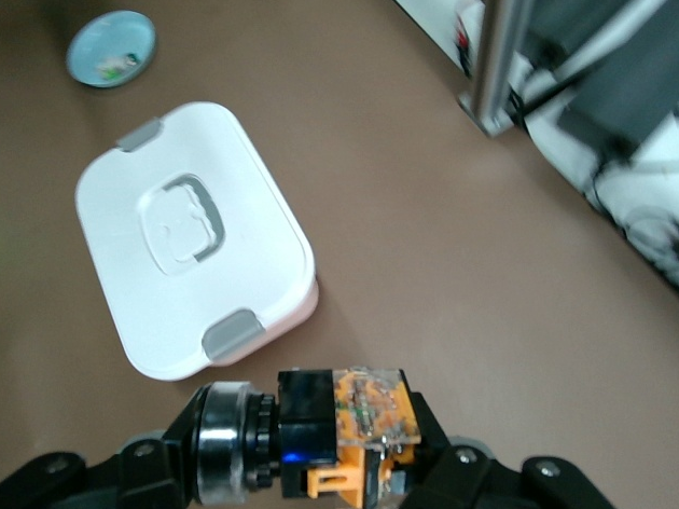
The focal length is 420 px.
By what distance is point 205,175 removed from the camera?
0.52 metres

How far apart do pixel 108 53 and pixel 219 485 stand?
0.97 metres

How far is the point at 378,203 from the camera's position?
0.63 m

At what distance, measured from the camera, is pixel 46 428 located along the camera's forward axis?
614 millimetres

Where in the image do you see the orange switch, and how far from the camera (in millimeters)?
(350, 428), 120 millimeters

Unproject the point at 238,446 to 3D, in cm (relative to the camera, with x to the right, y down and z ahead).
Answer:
(-2.8, 5.4, 11.7)

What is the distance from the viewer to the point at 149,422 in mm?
588

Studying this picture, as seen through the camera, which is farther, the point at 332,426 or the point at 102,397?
the point at 102,397

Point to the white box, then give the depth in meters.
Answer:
(189,266), 0.483 meters

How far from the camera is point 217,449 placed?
0.12 meters

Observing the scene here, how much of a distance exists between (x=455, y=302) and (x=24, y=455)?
25.97 inches

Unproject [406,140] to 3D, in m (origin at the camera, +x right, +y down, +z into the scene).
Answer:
(0.106, -0.180, 0.659)

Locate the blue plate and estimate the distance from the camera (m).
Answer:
(111, 47), 0.848 m

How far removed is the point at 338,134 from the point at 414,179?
15.2cm

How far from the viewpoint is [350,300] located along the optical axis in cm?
59.0

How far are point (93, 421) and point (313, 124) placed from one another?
1.864 feet

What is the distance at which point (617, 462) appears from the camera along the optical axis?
1.536 ft

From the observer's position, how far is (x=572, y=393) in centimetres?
49.9

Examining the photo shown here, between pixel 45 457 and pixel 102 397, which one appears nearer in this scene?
pixel 45 457

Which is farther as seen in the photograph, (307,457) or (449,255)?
(449,255)
